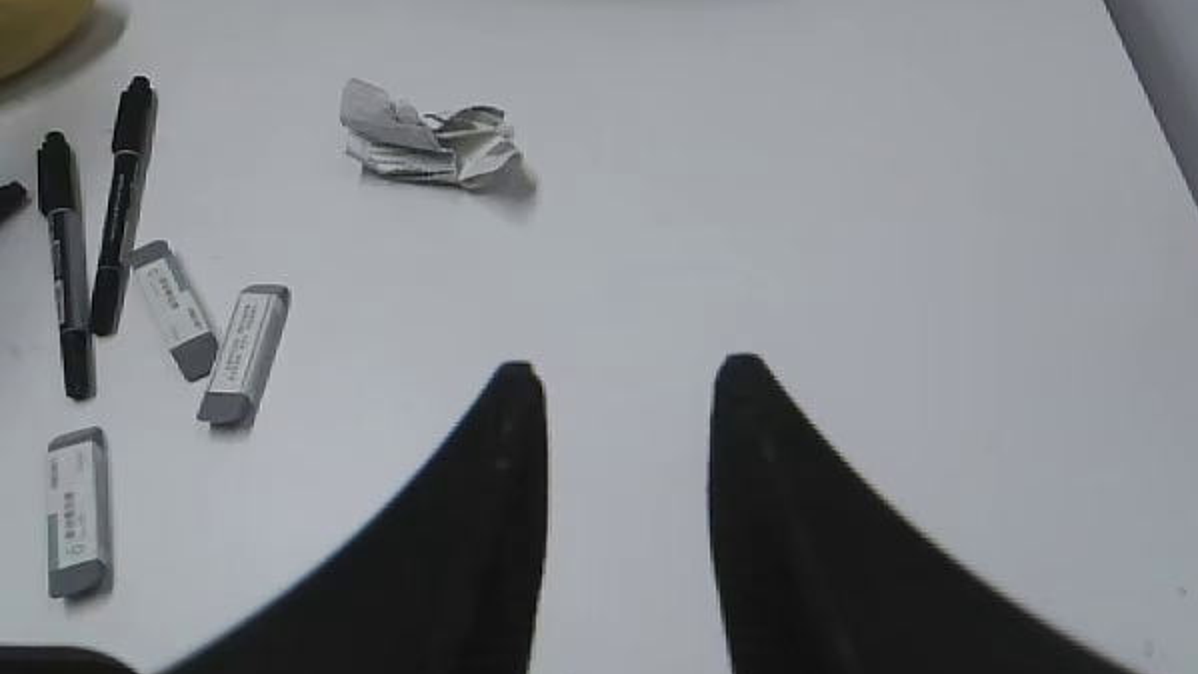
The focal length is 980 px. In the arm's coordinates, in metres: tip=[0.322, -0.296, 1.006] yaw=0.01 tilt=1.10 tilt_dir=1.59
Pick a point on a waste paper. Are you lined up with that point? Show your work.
Waste paper: at (431, 141)
Where the gripper would land if lowered vertically: below the image
Offset right in the image ≈ -0.083 m
Offset up in the image ≈ 0.228 m
Image right, in the arm's axes = (cos(yaw), sin(yaw)) = (cos(0.01), sin(0.01)) = (1.000, 0.010)
Image up, in the arm's axes = (-sin(yaw), cos(yaw)) = (-0.010, 1.000)
Move = offset right × image right + offset up × image up = -0.083 × (1.000, 0.010) + 0.228 × (-0.010, 1.000) = (-0.085, 0.227) m
New position = tip + move = (0.322, -0.296) + (-0.085, 0.227) = (0.237, -0.069) m
Distance to move = √((-0.085)² + 0.227²) = 0.242 m
Lined up (within 0.02 m)? 0.242 ≥ 0.02, so no
